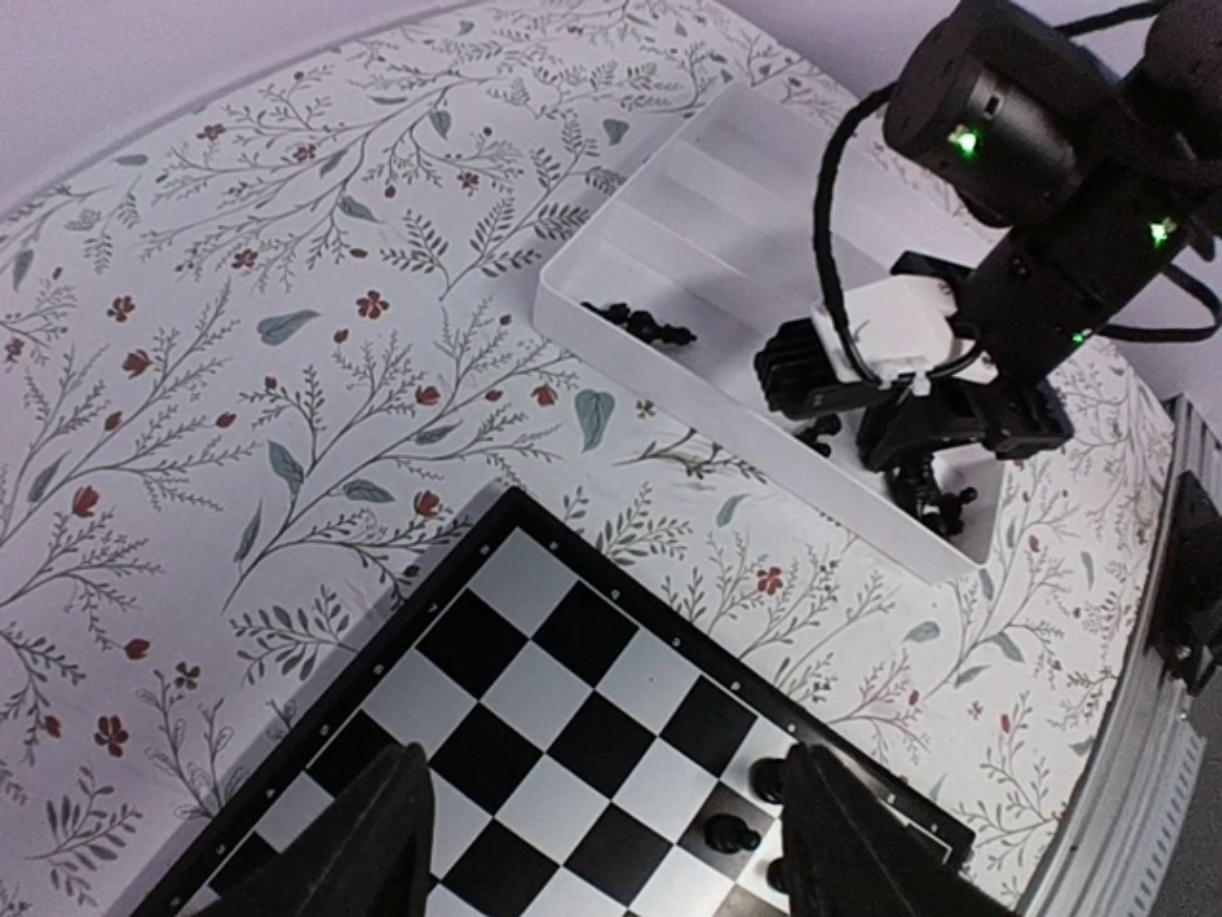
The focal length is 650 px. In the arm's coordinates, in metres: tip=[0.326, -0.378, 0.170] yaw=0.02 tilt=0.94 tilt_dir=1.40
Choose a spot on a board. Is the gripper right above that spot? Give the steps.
Board: pixel (587, 726)
Going straight down, the gripper lands at: (511, 763)
Error right in the picture ≈ 0.028 m
Error up in the picture ≈ 0.015 m
Picture right, in the arm's axes = (cos(yaw), sin(yaw)) = (cos(0.02), sin(0.02)) = (1.000, 0.020)
Picture up, in the arm's axes = (-sin(yaw), cos(yaw)) = (-0.020, 1.000)
Move = error right · picture right + error up · picture up = 0.028 · (1.000, 0.020) + 0.015 · (-0.020, 1.000) = (0.028, 0.016) m
Goal = tip + move = (0.326, -0.378) + (0.028, 0.016) = (0.354, -0.362) m
Length of the move = √(0.028² + 0.016²) = 0.032 m
Lined up (within 0.02 m)? 0.032 ≥ 0.02, so no
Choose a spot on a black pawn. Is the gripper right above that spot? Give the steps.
Black pawn: pixel (728, 831)
Going straight down, the gripper lands at: (511, 763)
Error right in the picture ≈ 0.084 m
Error up in the picture ≈ -0.029 m
Picture right, in the arm's axes = (cos(yaw), sin(yaw)) = (cos(0.02), sin(0.02)) = (1.000, 0.020)
Picture up, in the arm's axes = (-sin(yaw), cos(yaw)) = (-0.020, 1.000)
Move = error right · picture right + error up · picture up = 0.084 · (1.000, 0.020) + (-0.029) · (-0.020, 1.000) = (0.085, -0.027) m
Goal = tip + move = (0.326, -0.378) + (0.085, -0.027) = (0.411, -0.405) m
Length of the move = √(0.085² + (-0.027)²) = 0.089 m
Lined up (within 0.02 m)? 0.089 ≥ 0.02, so no
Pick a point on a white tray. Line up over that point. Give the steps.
White tray: pixel (701, 243)
Going straight down, the gripper lands at: (511, 763)
Error right in the picture ≈ 0.096 m
Error up in the picture ≈ 0.282 m
Picture right, in the arm's axes = (cos(yaw), sin(yaw)) = (cos(0.02), sin(0.02)) = (1.000, 0.020)
Picture up, in the arm's axes = (-sin(yaw), cos(yaw)) = (-0.020, 1.000)
Move = error right · picture right + error up · picture up = 0.096 · (1.000, 0.020) + 0.282 · (-0.020, 1.000) = (0.090, 0.284) m
Goal = tip + move = (0.326, -0.378) + (0.090, 0.284) = (0.416, -0.094) m
Length of the move = √(0.090² + 0.284²) = 0.298 m
Lined up already (within 0.02 m)? 0.298 ≥ 0.02, so no
